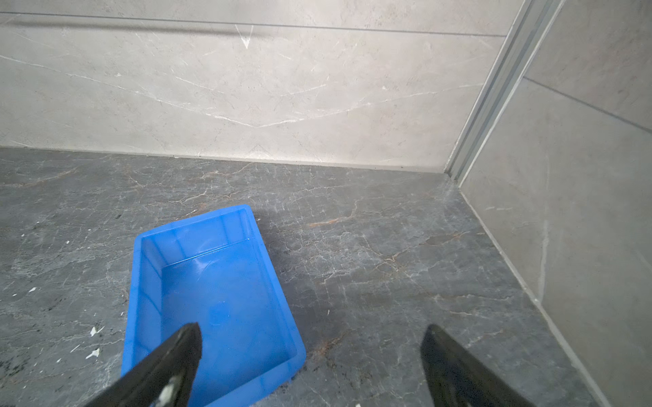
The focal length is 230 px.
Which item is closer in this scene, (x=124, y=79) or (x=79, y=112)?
(x=124, y=79)

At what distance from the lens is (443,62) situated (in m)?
0.393

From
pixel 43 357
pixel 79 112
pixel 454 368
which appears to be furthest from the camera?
pixel 79 112

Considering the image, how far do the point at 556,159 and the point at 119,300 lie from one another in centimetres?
60.5

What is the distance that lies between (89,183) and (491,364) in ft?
2.140

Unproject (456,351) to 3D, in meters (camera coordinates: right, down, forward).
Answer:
(0.046, 0.045, 0.074)

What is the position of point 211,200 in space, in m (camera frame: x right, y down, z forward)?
(-0.178, -0.004, 0.398)

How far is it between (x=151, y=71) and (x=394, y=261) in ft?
1.716

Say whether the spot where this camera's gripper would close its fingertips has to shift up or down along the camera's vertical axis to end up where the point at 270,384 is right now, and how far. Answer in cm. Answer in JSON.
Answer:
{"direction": "down", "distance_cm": 7.9}

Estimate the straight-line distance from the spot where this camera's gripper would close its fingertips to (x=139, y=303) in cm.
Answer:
20.4

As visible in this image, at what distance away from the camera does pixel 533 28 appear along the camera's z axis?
352mm

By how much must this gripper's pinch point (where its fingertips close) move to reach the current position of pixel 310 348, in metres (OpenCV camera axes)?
(-0.002, 0.094, 0.147)

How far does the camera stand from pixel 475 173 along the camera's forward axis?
0.462 metres

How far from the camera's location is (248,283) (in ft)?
0.945

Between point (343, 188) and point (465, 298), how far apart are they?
0.245 metres

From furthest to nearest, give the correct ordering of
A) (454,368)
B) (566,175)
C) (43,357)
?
(566,175) → (43,357) → (454,368)

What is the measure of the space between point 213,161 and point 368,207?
32.9 cm

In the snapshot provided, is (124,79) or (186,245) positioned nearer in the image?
(186,245)

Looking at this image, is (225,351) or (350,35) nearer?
(225,351)

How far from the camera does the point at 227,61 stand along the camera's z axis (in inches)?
16.04

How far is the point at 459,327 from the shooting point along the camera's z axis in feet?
0.862

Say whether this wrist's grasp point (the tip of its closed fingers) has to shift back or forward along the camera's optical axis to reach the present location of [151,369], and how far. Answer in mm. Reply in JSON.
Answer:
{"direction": "back", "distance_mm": 27}

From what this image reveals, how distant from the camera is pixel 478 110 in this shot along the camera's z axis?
0.431m

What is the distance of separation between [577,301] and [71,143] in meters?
0.940

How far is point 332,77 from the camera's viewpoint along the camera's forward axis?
0.415m

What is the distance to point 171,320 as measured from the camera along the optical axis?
0.254 meters

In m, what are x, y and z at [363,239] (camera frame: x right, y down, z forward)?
(0.077, 0.053, 0.349)
